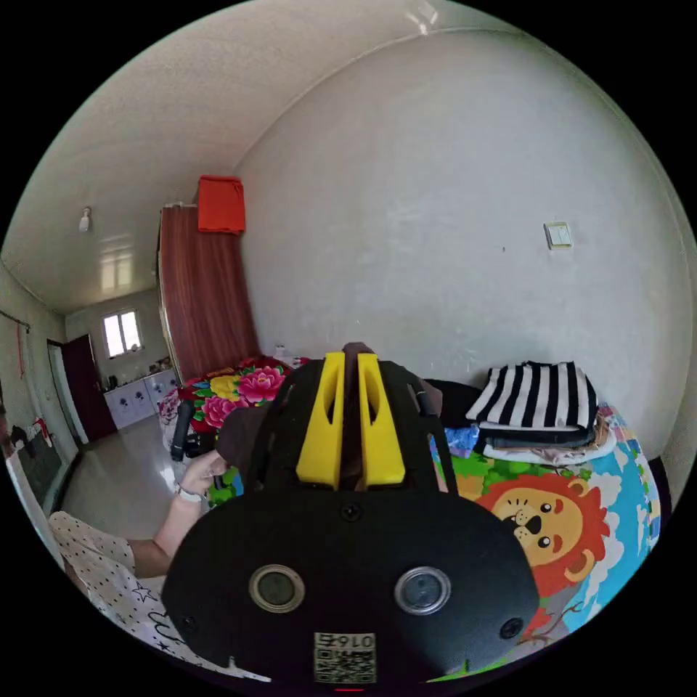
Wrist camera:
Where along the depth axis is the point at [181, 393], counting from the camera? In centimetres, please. approximately 106.6 cm
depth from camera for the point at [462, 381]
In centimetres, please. approximately 106.0 cm
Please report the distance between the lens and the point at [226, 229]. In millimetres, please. approximately 1582 mm
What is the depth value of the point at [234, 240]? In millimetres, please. approximately 1732 mm
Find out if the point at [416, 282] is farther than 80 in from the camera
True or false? false
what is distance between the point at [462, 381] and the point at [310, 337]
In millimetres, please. approximately 1160 mm
